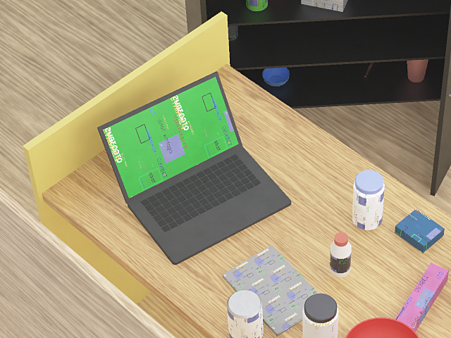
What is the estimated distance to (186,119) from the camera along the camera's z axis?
3.104 m

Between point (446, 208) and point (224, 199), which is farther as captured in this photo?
point (446, 208)

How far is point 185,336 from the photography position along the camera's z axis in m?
3.633

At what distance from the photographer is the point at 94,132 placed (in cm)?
315.1

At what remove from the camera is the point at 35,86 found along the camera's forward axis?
431.7 centimetres

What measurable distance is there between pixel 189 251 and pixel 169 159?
0.816 ft

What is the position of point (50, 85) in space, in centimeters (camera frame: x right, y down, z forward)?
(-57.2, -27.3, 431.6)

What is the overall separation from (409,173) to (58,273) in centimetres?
161.5

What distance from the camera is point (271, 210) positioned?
9.993ft

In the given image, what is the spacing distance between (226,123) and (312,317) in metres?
0.651

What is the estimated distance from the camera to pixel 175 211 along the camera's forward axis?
305.6 cm

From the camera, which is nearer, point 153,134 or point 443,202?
point 153,134

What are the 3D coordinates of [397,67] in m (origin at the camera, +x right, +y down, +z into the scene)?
(0.559, -0.330, 4.289)

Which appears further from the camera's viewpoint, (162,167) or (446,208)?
(446,208)

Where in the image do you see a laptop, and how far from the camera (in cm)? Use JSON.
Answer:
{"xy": [189, 170], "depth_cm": 313.5}

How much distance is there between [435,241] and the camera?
297.1cm

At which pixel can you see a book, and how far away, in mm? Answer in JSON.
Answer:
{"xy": [273, 288], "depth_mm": 2901}

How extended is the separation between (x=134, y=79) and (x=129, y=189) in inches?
10.71

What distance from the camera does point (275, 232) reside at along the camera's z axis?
3.019m
